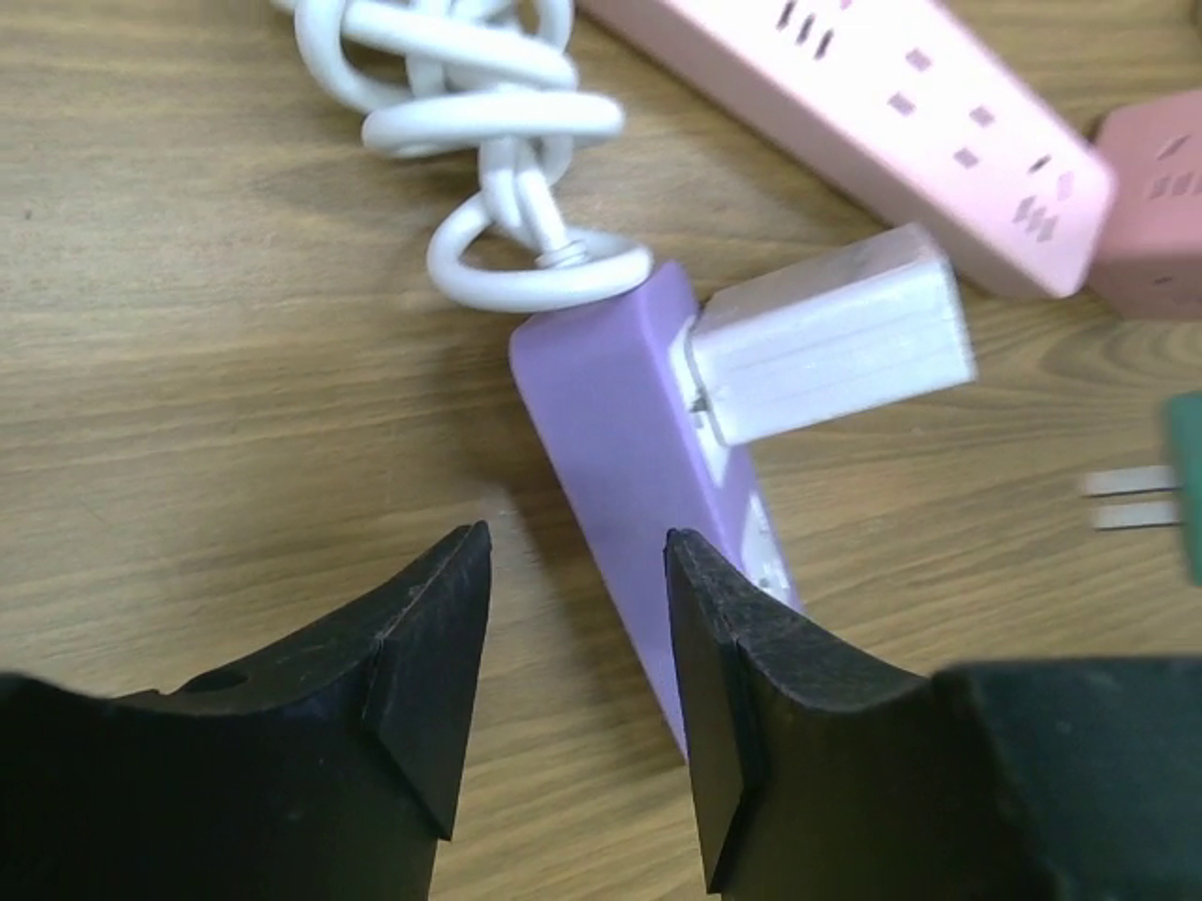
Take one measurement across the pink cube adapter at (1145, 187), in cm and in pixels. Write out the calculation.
True size ≈ 7.5 cm
Edges: (1145, 104), (1145, 318)
Size in the image = 318 - 104 = 214 px
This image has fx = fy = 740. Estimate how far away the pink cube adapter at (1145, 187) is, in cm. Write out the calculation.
Distance from the camera = focal length × true size / size in the image = 740 × 7.5 / 214 = 25.9 cm
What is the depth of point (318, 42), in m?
0.13
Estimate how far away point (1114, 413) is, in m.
0.29
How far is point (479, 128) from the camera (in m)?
0.14
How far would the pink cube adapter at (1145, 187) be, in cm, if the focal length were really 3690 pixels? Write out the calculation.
Distance from the camera = focal length × true size / size in the image = 3690 × 7.5 / 214 = 129.3 cm
